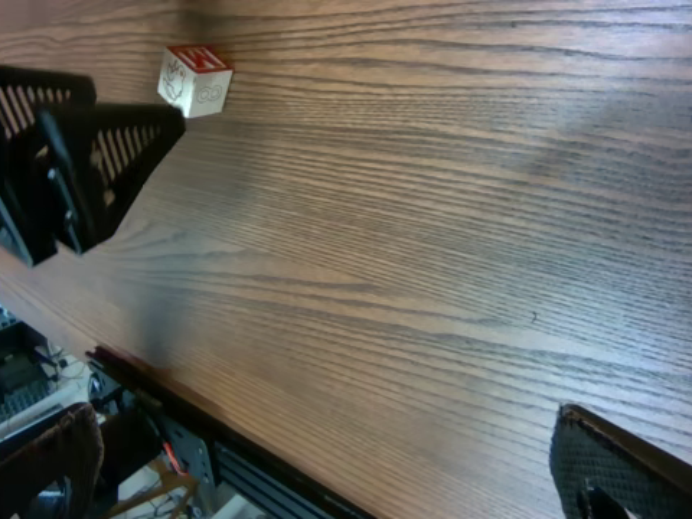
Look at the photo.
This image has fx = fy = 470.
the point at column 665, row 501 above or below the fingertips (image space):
below
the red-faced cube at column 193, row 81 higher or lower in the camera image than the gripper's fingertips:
higher
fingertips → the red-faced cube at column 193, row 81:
231mm
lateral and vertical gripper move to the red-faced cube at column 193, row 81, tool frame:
left 75mm, up 52mm
